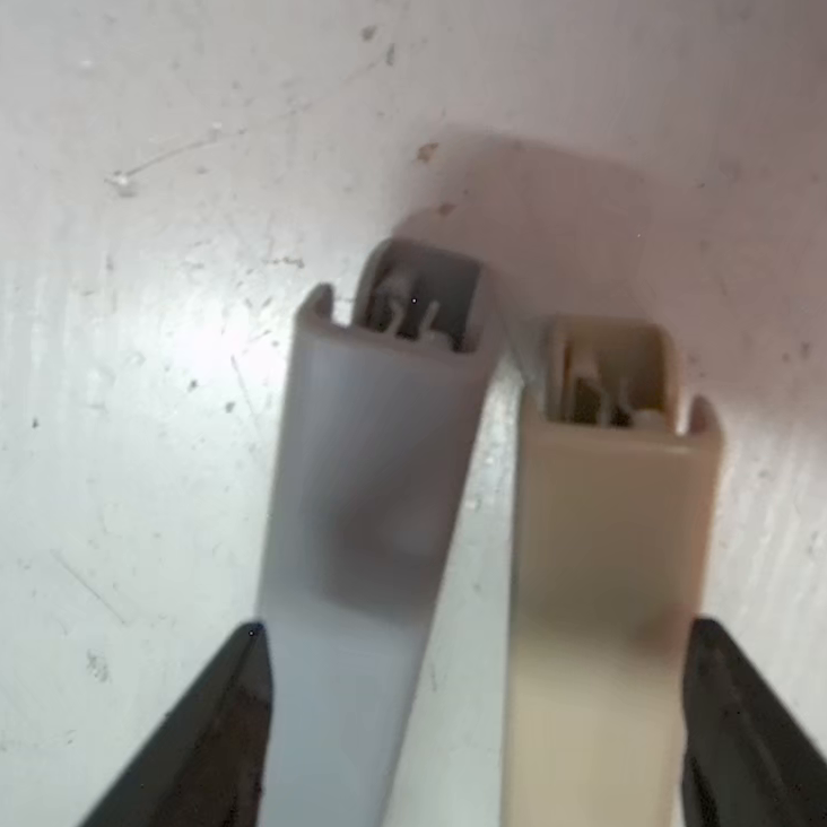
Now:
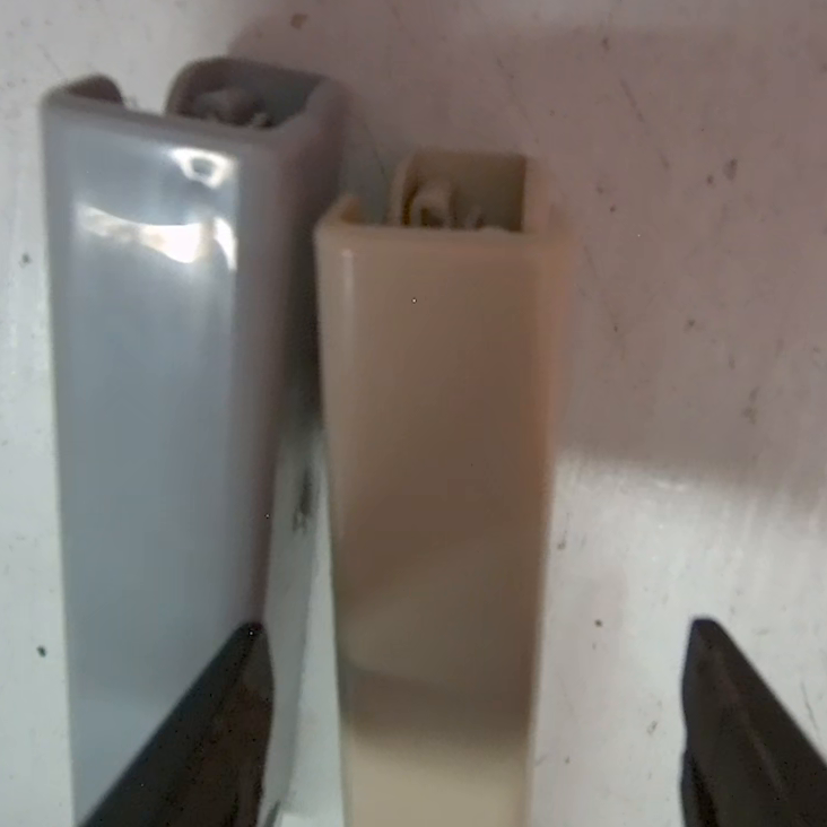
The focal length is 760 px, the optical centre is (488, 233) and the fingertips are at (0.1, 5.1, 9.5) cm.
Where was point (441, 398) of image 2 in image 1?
[589, 557]
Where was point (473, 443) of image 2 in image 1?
[611, 595]
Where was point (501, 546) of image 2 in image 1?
[624, 677]
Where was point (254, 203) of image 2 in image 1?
[461, 403]
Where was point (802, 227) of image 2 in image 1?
out of view
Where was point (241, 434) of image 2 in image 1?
[419, 573]
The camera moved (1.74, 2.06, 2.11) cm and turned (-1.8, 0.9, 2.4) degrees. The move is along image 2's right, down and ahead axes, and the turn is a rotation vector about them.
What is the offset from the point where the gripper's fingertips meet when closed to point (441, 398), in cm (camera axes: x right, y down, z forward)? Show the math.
Match in image 1: (589, 557)
Lens distortion: small
Without the rotation = (589, 557) rotated by (1.8, -0.9, -2.4) degrees = (588, 524)
Shift in x = 588 − 441 = 147 px
Pixels from centre = 588 − 488 = 100 px
Depth = (focal length × move right − pixels from centre × move ahead) / shift = (760 × 1.74 − 100 × 2.11) / 147 = (1322.4 − 211) / 147 = 1111.4 / 147 = 7.6 cm
Right of the camera = (x − centre x) × depth / focal length = (441 − 488) × 7.6 / 760 = -0.5 cm
Down from the camera = (y − centre y) × depth / focal length = (398 − 233) × 7.6 / 760 = 1.6 cm
From the fingertips = (right, down, depth) − fingertips = (-0.5, 1.6, 7.6) − (0.1, 5.1, 9.5) = (-0.6, -3.5, -1.9) cm
Between the fingers? no
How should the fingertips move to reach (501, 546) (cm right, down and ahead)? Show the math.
Match in image 1: (624, 677)
Lens distortion: small
Without the rotation = (624, 677) rotated by (1.8, -0.9, -2.4) degrees = (627, 639)
Shift in x = 627 − 501 = 126 px
Pixels from centre = 627 − 488 = 139 px
Depth = (focal length × move right − pixels from centre × move ahead) / shift = (760 × 1.74 − 139 × 2.11) / 126 = (1322.4 − 293.29) / 126 = 1029.11 / 126 = 8.2 cm
Right of the camera ≈ 0.1 cm
Down from the camera ≈ 3.1 cm
From the fingertips = (right, down, depth) − fingertips = (0.1, 3.1, 8.2) − (0.1, 5.1, 9.5) = (0.0, -2.0, -1.3) cm
Between the fingers? no
